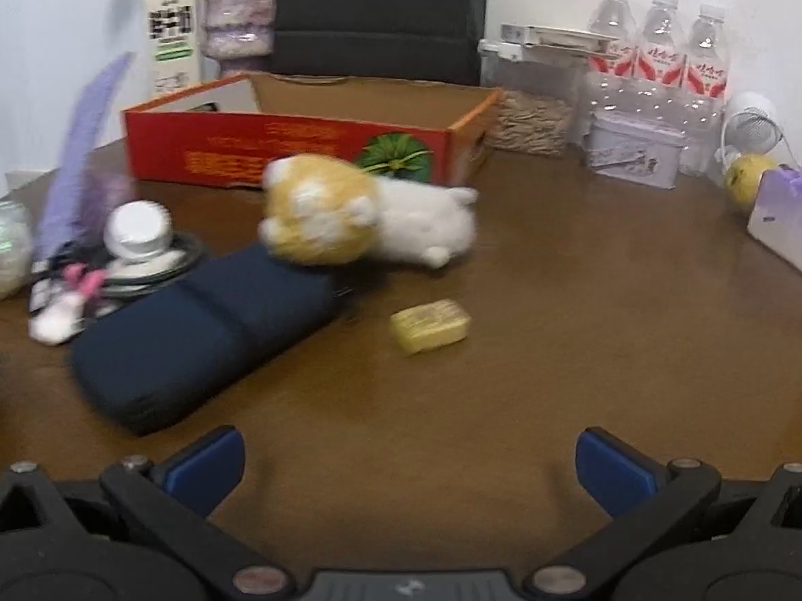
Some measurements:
Question: Tracing a straight line with your finger from the navy pouch toward the small yellow block located at (432, 325), do you move left or right?
Answer: Right.

Question: Picture this frame reflected across its vertical center line. On which side of the small yellow block located at (432, 325), left or right, does the navy pouch land?
Answer: Right.

